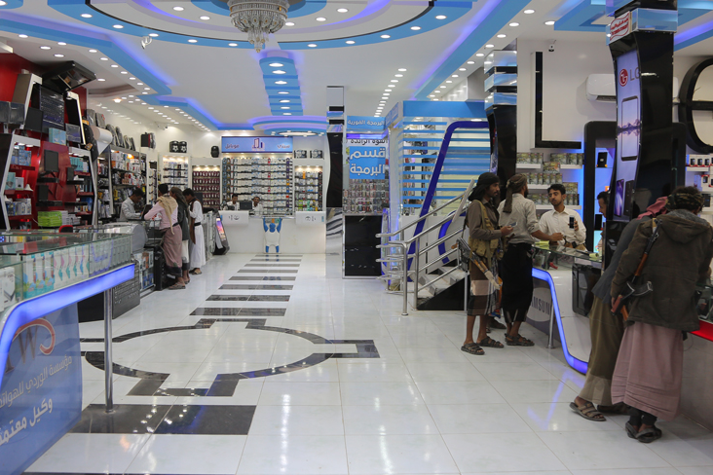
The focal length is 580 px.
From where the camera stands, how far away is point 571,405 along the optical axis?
389 cm

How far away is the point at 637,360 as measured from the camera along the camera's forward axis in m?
3.36

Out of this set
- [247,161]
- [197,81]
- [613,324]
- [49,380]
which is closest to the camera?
[49,380]

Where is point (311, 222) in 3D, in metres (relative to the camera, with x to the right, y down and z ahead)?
(-1.11, -0.37, 13.95)

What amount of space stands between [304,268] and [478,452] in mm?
8401

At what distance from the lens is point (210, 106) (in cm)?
1435

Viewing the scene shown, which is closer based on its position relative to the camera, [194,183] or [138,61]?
[138,61]

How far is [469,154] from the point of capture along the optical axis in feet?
30.0

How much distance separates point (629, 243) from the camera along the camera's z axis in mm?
3368

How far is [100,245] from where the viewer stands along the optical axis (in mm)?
3297

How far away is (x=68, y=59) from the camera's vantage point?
9.23 meters

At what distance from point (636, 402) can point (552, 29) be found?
5.54 meters

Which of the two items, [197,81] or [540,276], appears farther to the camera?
[197,81]

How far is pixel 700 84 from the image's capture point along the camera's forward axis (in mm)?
8410

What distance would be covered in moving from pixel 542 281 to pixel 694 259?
264 cm

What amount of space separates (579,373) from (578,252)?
984mm

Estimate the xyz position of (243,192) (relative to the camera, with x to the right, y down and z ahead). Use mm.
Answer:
(-3416, -1374, 17311)

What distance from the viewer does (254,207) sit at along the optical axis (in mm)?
14875

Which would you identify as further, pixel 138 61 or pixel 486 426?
pixel 138 61

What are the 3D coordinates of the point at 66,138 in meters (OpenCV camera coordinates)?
(-5.09, -1.74, 9.92)

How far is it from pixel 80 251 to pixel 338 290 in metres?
5.88

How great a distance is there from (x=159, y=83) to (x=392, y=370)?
8459 mm

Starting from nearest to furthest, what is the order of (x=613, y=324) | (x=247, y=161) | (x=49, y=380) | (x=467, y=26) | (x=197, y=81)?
(x=49, y=380)
(x=613, y=324)
(x=467, y=26)
(x=197, y=81)
(x=247, y=161)
